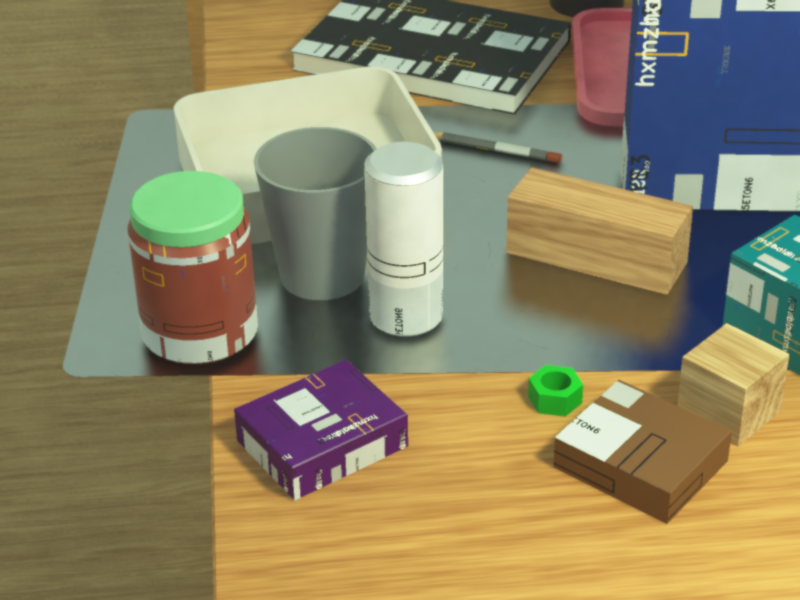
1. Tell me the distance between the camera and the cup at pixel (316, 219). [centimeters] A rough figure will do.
About 118 cm.
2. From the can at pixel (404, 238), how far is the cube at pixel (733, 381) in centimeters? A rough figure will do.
About 24 cm.
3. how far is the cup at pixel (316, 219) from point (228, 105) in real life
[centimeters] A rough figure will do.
About 26 cm.
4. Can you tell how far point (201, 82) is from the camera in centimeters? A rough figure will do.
About 280 cm.
